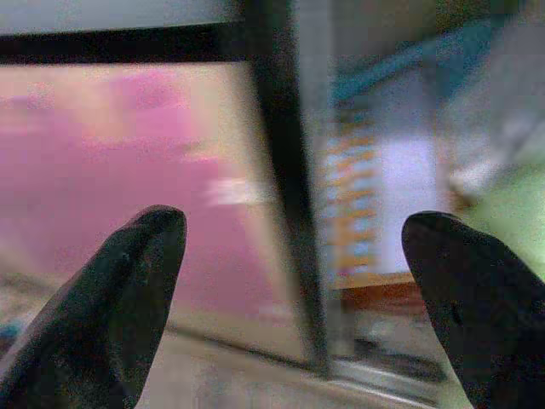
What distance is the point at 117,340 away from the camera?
6.0 cm

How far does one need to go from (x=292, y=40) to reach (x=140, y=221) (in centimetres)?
13.0

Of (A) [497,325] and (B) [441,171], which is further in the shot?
(B) [441,171]

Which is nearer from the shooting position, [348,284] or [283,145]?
[283,145]

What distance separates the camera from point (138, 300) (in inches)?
2.62

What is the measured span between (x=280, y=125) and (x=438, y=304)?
14.9 centimetres

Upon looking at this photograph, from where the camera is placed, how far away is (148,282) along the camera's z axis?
0.071 m

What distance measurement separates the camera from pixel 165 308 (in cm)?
8.6

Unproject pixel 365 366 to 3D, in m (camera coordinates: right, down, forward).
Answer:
(0.171, 0.307, 0.652)

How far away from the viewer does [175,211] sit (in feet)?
0.312

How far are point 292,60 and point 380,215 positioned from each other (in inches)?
13.90

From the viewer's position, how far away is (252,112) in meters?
0.207

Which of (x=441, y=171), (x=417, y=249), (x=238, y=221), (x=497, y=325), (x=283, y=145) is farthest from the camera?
(x=441, y=171)

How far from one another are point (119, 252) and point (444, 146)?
49.3 centimetres

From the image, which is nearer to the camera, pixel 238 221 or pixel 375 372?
pixel 238 221

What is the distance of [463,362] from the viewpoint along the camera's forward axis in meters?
0.073

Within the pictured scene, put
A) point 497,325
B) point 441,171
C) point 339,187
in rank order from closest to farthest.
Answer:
point 497,325, point 441,171, point 339,187

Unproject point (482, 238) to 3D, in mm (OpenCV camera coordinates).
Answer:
(44, 7, 74)

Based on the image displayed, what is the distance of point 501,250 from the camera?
2.72 inches

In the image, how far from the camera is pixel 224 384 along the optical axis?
0.750 m

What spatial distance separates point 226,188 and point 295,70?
4.77 inches

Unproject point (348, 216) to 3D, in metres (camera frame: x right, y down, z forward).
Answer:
(0.111, 0.018, 0.524)

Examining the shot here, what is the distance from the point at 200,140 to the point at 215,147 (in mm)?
11
